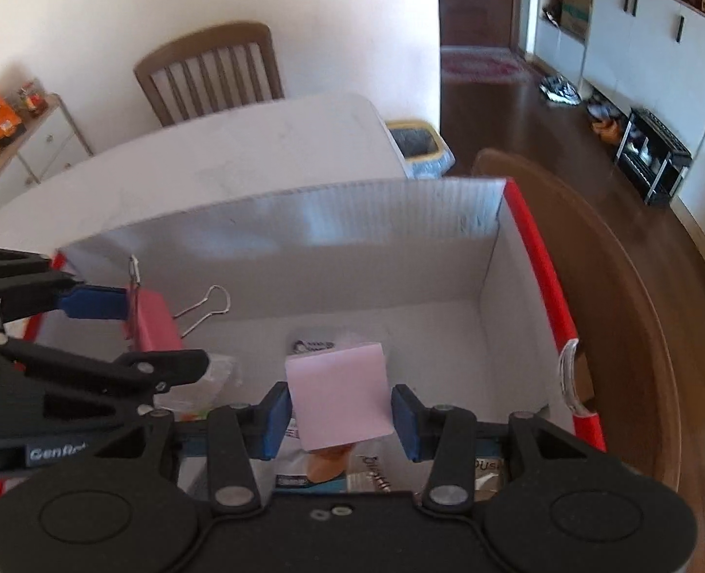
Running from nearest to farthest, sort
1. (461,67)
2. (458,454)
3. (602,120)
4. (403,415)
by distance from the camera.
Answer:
(458,454)
(403,415)
(602,120)
(461,67)

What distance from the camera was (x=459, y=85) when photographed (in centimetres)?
195.4

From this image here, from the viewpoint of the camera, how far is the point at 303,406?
0.422 ft

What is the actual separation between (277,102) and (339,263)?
1.180 feet

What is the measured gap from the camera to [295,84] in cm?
103.1

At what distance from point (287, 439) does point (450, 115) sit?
6.373 feet

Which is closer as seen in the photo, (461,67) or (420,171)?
(420,171)

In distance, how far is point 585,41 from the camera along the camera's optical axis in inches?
58.28

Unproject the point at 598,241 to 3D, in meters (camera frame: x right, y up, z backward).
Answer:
(0.185, 0.036, -0.226)

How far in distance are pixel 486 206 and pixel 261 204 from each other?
0.112 metres

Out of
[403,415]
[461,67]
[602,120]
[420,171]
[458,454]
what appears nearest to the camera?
[458,454]

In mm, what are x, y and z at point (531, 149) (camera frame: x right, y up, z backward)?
(886, 686, -1551)

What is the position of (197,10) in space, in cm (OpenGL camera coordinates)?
(-44.3, 81.8, -76.3)

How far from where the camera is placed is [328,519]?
5.0 cm

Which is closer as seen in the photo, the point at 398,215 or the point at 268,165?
the point at 398,215

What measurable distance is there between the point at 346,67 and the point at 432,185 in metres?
1.059

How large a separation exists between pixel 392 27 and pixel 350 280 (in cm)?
104.4

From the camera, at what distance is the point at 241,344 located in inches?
9.61

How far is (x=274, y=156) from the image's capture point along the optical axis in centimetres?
37.5

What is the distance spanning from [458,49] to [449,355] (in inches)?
114.99

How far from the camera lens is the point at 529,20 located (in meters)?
1.902

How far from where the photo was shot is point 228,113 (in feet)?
1.513
